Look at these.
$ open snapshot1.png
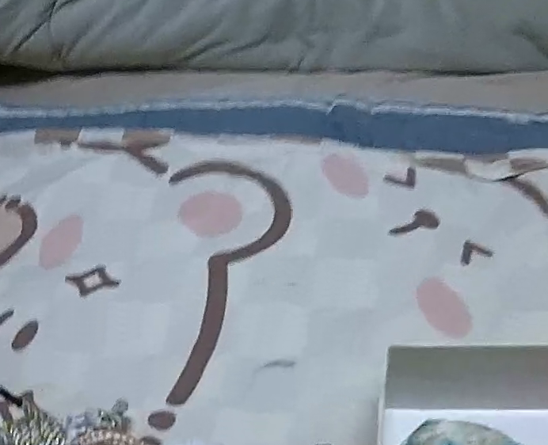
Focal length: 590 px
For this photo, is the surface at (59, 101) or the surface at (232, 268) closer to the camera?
the surface at (232, 268)
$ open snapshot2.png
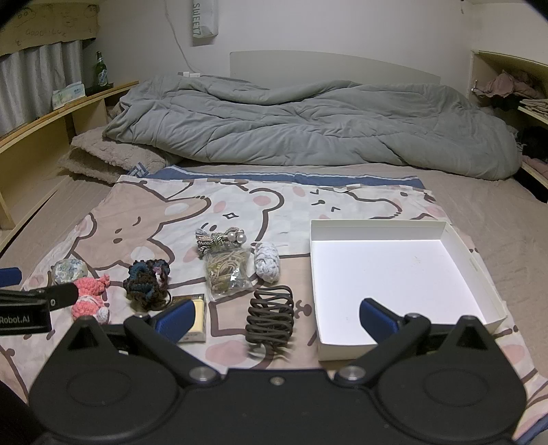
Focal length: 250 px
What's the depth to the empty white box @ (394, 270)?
42.7 cm
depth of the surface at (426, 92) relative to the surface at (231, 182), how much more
22.7 cm
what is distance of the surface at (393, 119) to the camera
88.8 cm
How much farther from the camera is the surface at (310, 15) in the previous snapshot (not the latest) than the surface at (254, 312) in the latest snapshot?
26.3 cm
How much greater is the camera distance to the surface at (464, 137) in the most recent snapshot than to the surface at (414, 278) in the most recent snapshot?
40.5 cm
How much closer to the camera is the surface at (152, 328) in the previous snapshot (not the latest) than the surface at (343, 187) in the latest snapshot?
34.5 cm
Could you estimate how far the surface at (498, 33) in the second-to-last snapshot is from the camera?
58.4 cm
